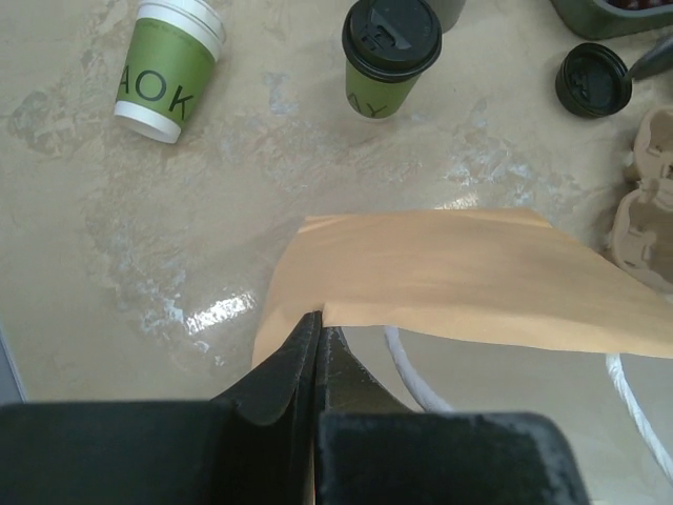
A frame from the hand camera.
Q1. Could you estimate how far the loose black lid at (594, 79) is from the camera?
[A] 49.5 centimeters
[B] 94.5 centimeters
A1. A

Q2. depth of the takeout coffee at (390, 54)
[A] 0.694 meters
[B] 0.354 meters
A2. B

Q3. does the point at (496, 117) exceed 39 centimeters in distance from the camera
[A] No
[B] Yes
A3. B

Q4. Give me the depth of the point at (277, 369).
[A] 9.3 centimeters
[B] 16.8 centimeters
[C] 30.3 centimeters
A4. A

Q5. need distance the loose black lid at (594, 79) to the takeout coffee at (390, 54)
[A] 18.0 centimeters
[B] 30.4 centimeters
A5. B

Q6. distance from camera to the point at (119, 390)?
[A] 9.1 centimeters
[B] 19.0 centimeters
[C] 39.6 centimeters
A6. C

